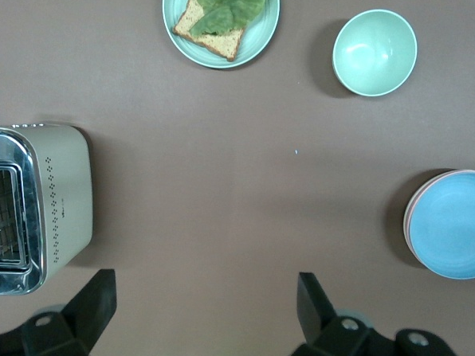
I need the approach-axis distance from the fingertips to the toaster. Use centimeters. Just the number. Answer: 26.8
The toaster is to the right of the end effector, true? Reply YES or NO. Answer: NO
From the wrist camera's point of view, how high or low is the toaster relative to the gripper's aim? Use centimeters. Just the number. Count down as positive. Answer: -0.5
